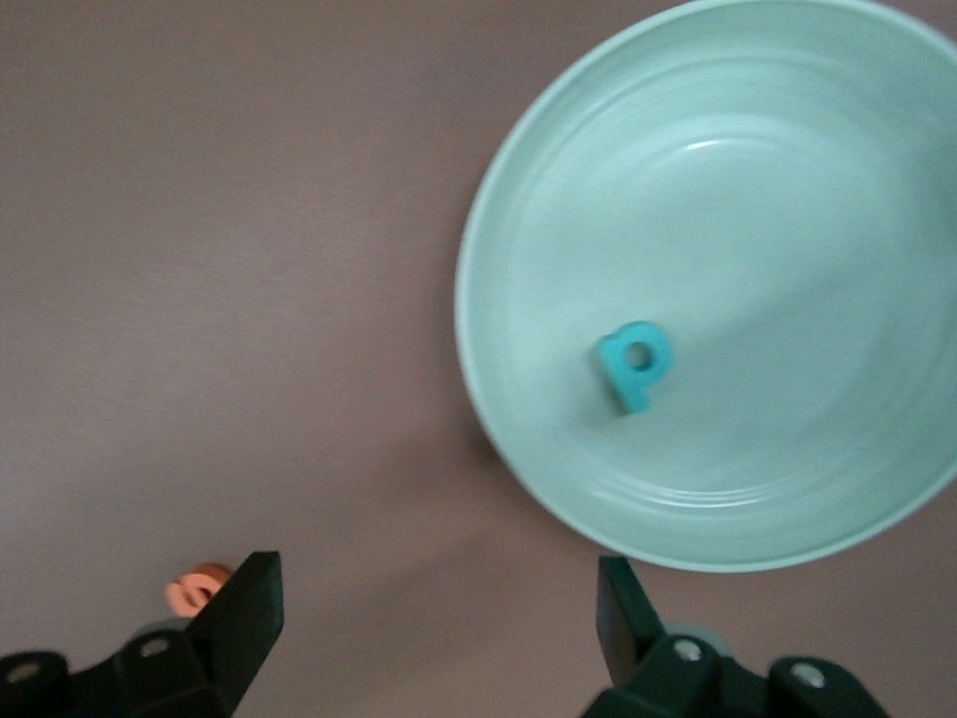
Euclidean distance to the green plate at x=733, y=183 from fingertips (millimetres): 168
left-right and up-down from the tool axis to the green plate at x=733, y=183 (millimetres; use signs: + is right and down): [103, -118]
